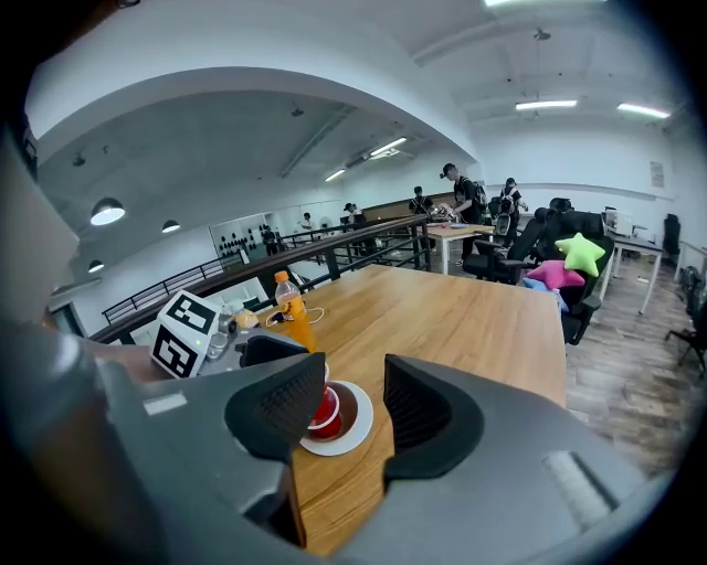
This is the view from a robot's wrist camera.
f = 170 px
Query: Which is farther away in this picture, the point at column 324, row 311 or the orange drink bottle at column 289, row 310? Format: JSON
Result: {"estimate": "point at column 324, row 311"}
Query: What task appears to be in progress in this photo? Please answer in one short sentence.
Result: The gripper appears to be handling or reaching for a red cup at a white, round dish.
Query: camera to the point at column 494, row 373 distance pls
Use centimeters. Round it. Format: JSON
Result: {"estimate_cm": 26}
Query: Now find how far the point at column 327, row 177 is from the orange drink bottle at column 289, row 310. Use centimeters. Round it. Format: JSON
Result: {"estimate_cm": 699}
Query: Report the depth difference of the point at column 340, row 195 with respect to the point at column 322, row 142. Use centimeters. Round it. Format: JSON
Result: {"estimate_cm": 239}
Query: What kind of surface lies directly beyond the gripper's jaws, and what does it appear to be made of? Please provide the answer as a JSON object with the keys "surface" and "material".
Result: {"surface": "table", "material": "wood or wood-look material"}
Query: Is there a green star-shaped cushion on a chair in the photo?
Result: Yes, there is.
